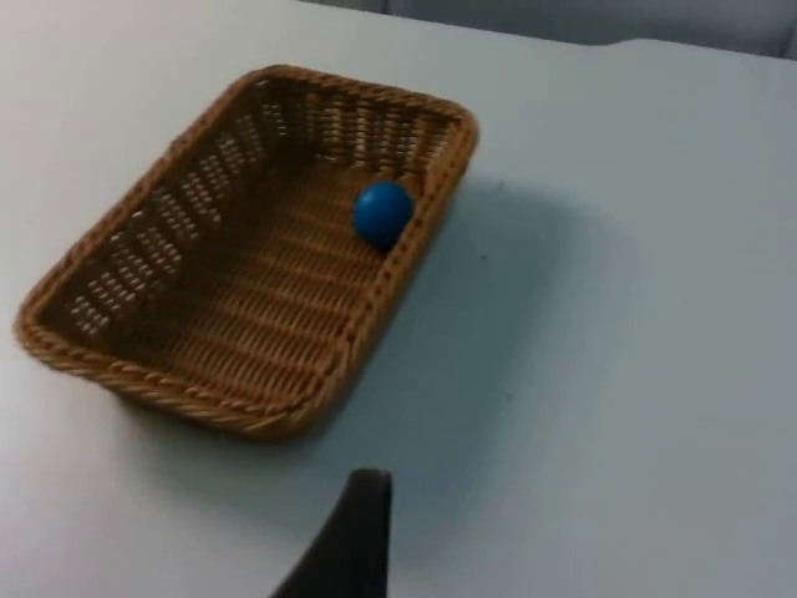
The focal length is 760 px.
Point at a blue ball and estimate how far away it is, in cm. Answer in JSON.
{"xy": [382, 206], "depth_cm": 52.2}
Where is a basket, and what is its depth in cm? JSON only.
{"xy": [226, 299], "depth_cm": 51.8}
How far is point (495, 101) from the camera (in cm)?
66.5
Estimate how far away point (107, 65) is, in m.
0.714
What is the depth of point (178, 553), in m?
0.407
